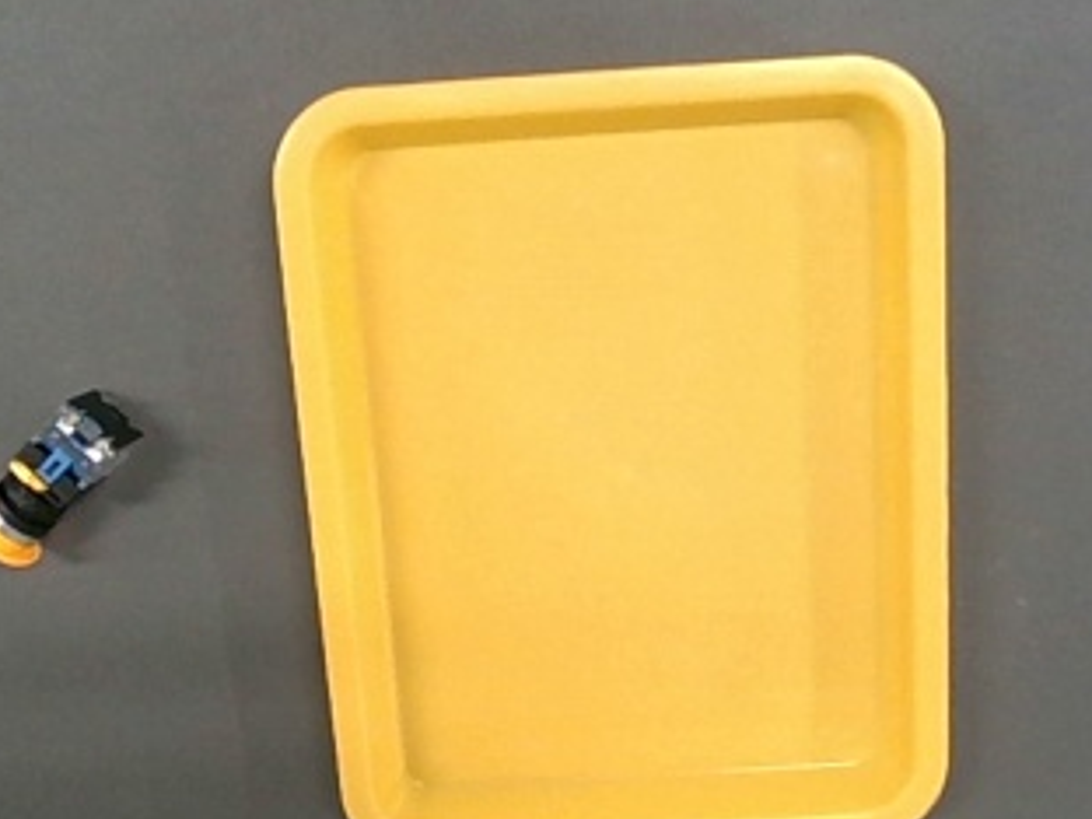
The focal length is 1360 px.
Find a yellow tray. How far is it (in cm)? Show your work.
Location: (617, 320)
Opposite edges: (311, 480), (943, 443)
Size in pixels = sqrt((943 - 311)^2 + (480 - 443)^2) = 633 px
Real size ≈ 26.4 cm
Depth = focal length * real size / size in pixels = 1360 * 26.4 / 633 = 56.7 cm
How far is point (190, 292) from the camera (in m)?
0.58
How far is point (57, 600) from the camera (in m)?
0.61
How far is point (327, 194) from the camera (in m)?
0.55
